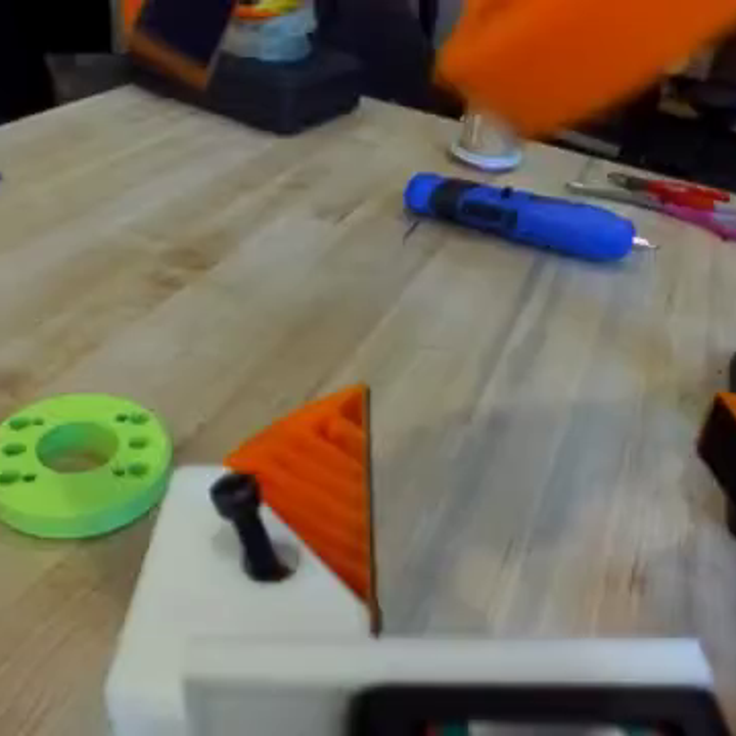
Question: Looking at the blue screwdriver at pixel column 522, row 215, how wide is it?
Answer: about 4.6 centimetres

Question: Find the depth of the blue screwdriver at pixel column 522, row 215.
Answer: about 64.9 centimetres

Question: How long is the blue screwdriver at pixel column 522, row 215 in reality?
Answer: about 20.8 centimetres

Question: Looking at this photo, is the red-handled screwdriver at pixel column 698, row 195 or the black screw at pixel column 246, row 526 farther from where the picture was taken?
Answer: the red-handled screwdriver

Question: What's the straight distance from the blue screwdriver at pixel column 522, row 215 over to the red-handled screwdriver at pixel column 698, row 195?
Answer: about 27.7 centimetres

